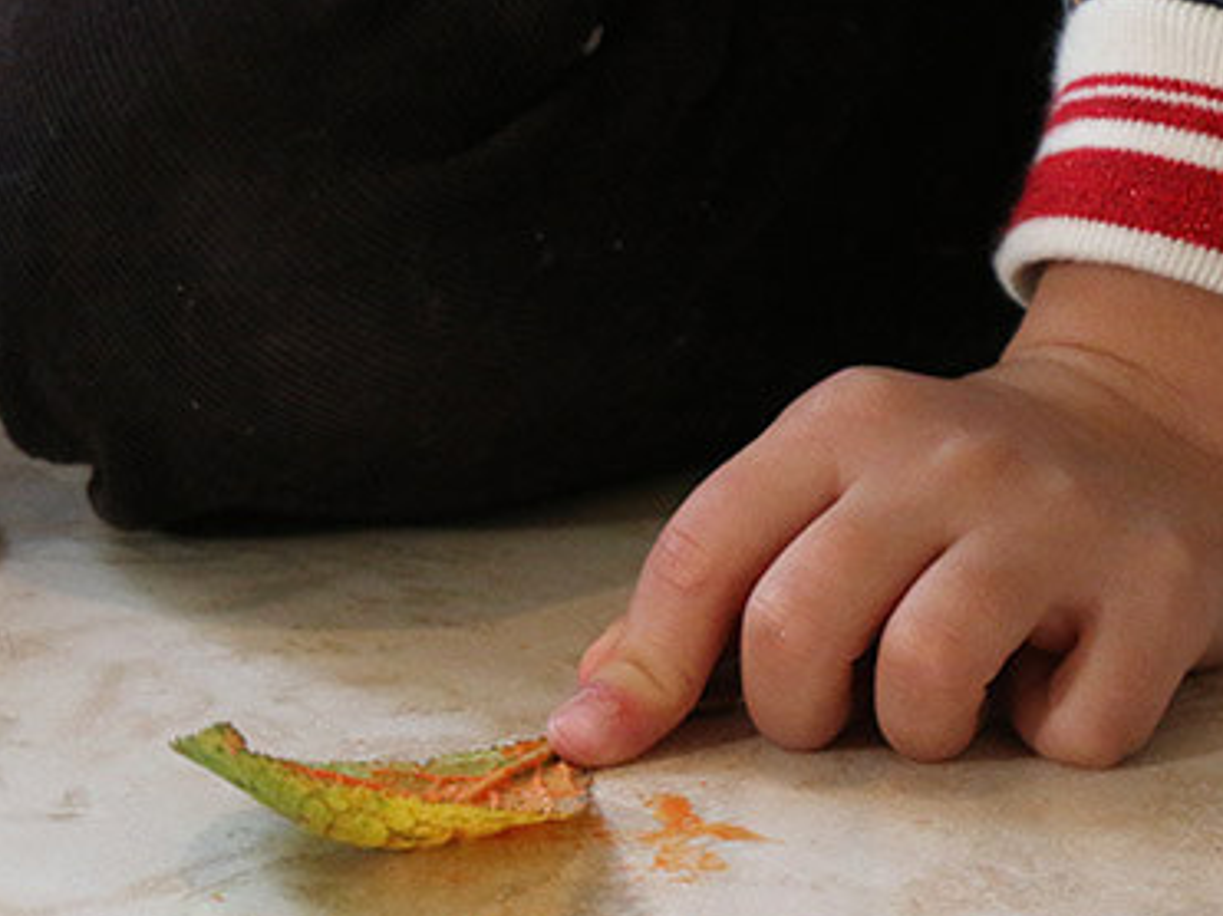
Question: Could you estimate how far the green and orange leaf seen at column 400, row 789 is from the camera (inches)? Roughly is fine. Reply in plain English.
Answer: The camera is separated from the green and orange leaf seen at column 400, row 789 by 22 inches.

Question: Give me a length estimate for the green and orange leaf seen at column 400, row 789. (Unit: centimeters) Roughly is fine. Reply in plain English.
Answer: Measured end to end, the green and orange leaf seen at column 400, row 789 is approximately 5 centimeters.

